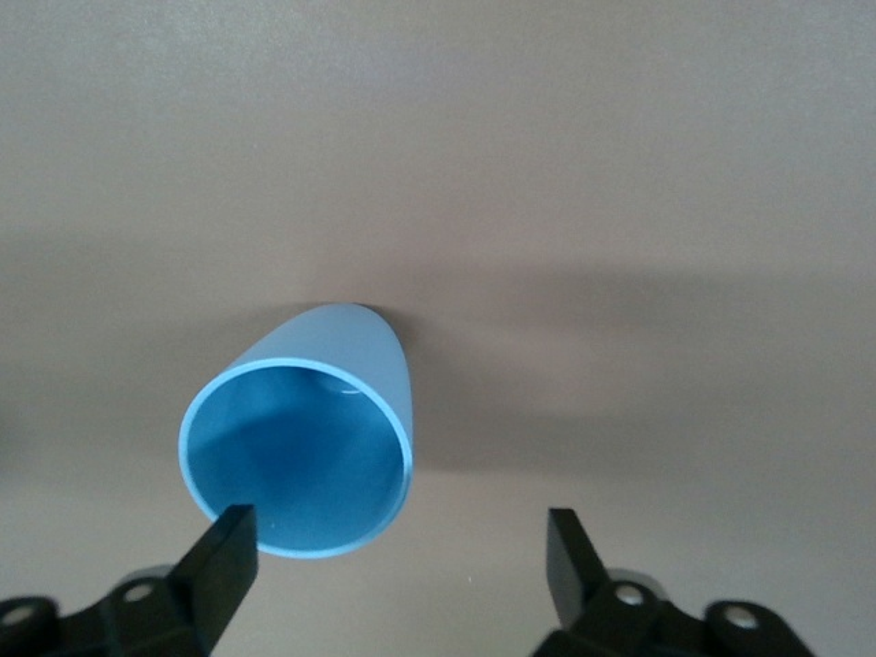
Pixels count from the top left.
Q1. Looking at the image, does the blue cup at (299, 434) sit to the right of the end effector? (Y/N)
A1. N

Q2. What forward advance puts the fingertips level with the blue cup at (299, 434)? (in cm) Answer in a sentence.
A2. The forward offset of the blue cup at (299, 434) from the gripper's fingertips along the tool axis is 7.5 cm.

